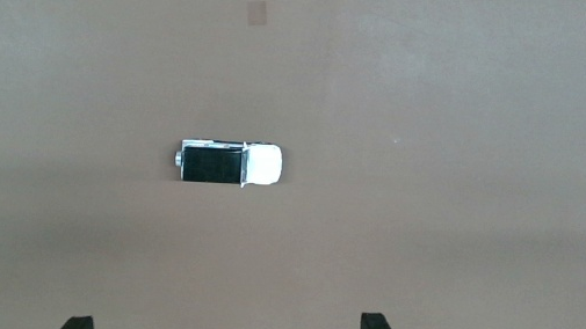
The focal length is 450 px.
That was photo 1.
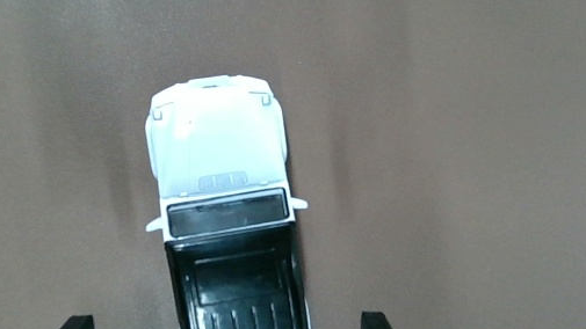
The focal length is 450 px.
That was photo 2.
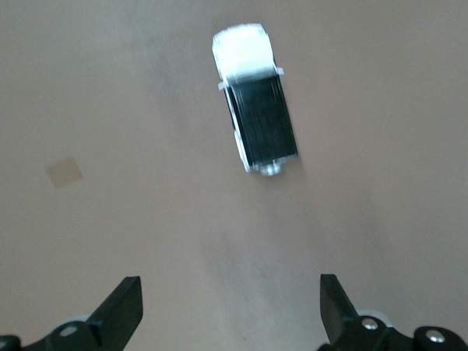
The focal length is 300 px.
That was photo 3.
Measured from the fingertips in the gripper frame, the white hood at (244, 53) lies 4 millimeters to the right, 153 millimeters up and 112 millimeters forward.
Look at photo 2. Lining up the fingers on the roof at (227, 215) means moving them 0 millimeters to the left and 42 millimeters up.
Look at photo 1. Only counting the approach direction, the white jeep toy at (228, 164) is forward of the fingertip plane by 385 millimeters.
